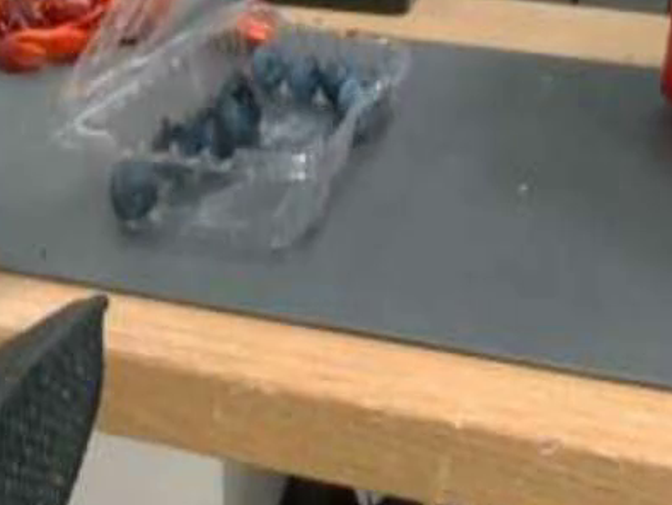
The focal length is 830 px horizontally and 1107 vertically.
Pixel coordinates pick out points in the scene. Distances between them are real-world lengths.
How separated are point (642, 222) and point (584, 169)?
60 millimetres

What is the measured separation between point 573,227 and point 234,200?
0.453 ft

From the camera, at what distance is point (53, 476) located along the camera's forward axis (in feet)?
0.336

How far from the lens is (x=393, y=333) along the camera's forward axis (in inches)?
10.23

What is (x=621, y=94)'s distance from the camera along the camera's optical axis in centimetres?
52.1

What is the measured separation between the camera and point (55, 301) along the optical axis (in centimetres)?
27.2

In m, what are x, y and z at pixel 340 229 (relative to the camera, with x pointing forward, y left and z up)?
(0.328, -0.002, 0.006)

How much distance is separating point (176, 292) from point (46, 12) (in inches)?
13.26

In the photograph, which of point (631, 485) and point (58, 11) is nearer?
point (631, 485)

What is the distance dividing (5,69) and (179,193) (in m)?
0.239

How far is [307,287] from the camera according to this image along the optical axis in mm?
285

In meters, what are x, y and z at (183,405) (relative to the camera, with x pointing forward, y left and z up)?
(0.246, 0.045, -0.035)

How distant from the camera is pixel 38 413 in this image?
98 millimetres

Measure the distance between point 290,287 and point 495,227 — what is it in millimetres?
95

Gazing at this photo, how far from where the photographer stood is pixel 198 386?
0.243m

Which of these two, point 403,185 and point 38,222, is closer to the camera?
point 38,222

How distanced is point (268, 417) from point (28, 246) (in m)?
0.117

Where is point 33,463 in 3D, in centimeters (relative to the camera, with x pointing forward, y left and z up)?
(9.7, 3.5, -1.8)

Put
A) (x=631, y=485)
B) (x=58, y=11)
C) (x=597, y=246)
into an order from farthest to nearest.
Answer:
1. (x=58, y=11)
2. (x=597, y=246)
3. (x=631, y=485)

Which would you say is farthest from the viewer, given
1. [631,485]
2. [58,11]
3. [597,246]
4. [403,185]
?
[58,11]

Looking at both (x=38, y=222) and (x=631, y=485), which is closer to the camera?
(x=631, y=485)

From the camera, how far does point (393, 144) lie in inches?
16.43

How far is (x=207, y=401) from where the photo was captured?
0.800 ft
